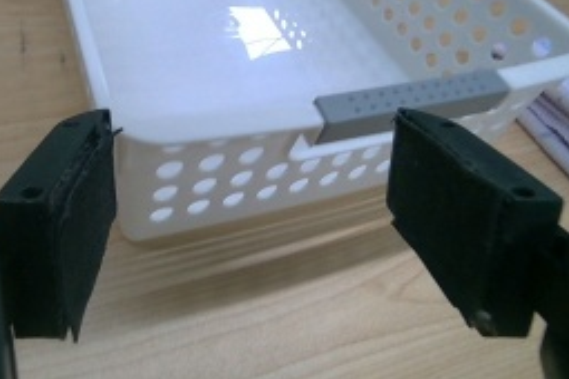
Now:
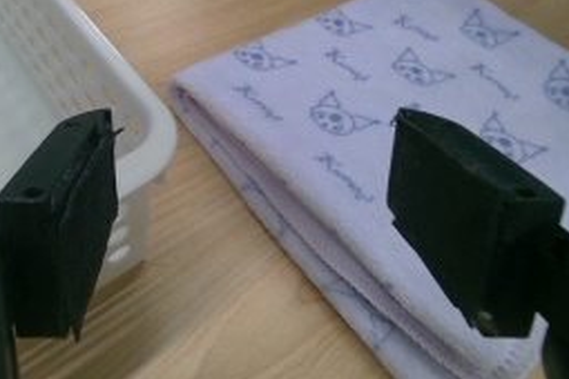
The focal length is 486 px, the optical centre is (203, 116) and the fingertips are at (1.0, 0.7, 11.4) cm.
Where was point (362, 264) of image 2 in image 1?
out of view
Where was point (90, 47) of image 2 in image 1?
out of view
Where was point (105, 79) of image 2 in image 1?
[525, 14]
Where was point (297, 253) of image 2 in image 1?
out of view
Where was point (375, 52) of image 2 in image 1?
out of view
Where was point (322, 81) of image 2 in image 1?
out of view
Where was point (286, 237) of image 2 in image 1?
out of view
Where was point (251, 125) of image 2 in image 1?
out of view
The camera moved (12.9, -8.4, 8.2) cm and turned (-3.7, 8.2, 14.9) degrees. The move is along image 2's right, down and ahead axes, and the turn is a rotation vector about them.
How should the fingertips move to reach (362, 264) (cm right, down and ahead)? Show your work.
Match in image 1: out of view, so can't triangulate
Estimated depth ≈ 17.6 cm
Right of the camera = (x - centre x) × depth / focal length = (362 - 203) × 17.6 / 486 = 5.8 cm
Down from the camera = (y - centre y) × depth / focal length = (264 - 116) × 17.6 / 486 = 5.4 cm
From the fingertips = (right, down, depth) - fingertips = (5.8, 5.4, 17.6) - (1.0, 0.7, 11.4) = (4.8, 4.7, 6.2) cm
Would closing now pinch that exact spot? no
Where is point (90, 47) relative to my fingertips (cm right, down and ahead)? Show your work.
Match in image 1: out of view, so can't triangulate
Estimated depth ≈ 16.0 cm
Right of the camera = (x - centre x) × depth / focal length = (90 - 203) × 16.0 / 486 = -3.7 cm
Down from the camera = (y - centre y) × depth / focal length = (47 - 116) × 16.0 / 486 = -2.3 cm
From the fingertips = (right, down, depth) - fingertips = (-3.7, -2.3, 16.0) - (1.0, 0.7, 11.4) = (-4.7, -3.0, 4.6) cm
Would closing now pinch that exact spot? no
